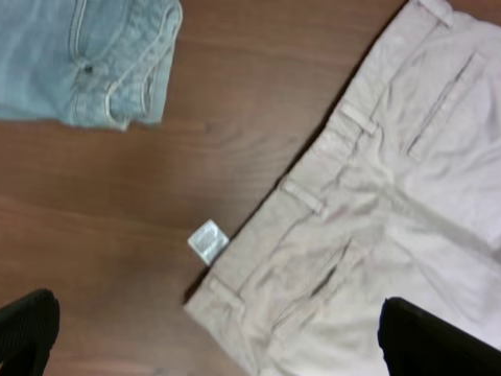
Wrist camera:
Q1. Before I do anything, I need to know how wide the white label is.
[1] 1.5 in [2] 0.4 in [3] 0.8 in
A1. [1]

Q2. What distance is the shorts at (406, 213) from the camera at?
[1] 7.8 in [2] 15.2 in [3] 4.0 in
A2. [2]

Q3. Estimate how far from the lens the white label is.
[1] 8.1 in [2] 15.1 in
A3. [2]

